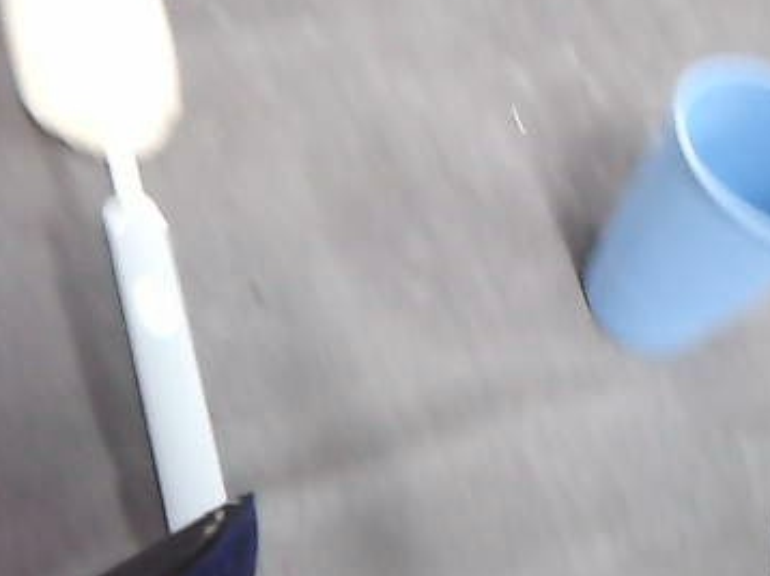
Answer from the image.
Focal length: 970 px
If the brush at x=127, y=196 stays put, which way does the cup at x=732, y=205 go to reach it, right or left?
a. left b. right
a. left
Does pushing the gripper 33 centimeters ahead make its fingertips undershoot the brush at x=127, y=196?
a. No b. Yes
a. No
